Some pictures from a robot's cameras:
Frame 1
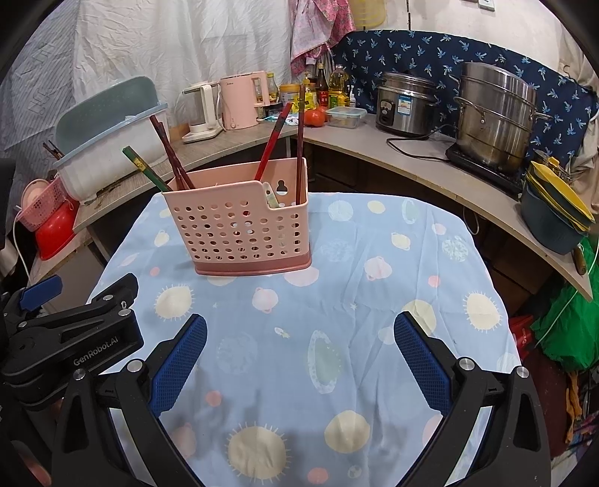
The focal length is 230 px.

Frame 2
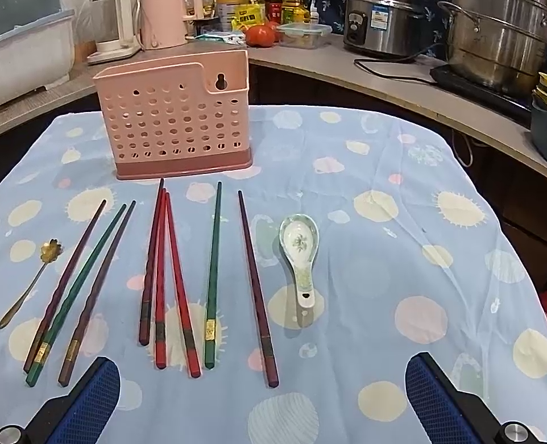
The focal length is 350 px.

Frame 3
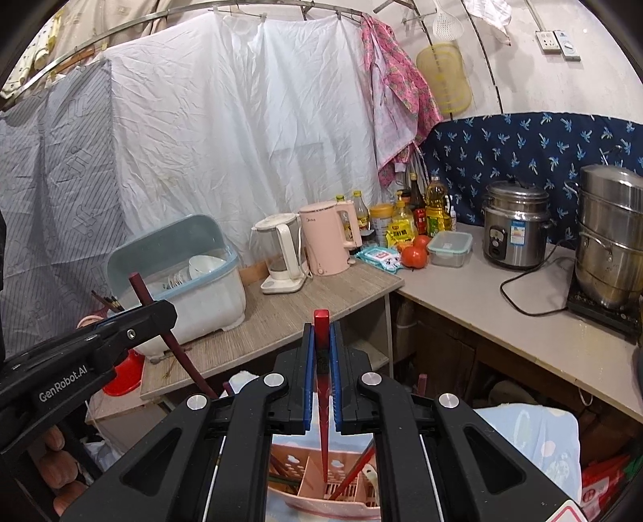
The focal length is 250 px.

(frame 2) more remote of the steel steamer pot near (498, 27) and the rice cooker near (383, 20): rice cooker
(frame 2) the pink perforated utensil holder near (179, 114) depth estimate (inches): 15.8
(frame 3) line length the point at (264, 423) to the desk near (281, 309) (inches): 26.0
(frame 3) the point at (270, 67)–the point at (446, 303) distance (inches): 40.9
